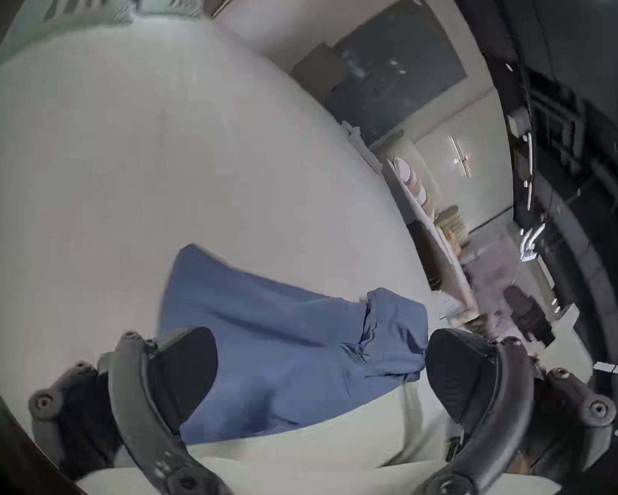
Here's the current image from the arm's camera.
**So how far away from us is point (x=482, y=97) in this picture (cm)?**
202.6

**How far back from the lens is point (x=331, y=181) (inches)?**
21.5

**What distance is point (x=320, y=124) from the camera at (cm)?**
80.1

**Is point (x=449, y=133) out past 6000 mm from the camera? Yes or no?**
No.

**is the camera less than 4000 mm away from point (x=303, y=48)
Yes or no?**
Yes.

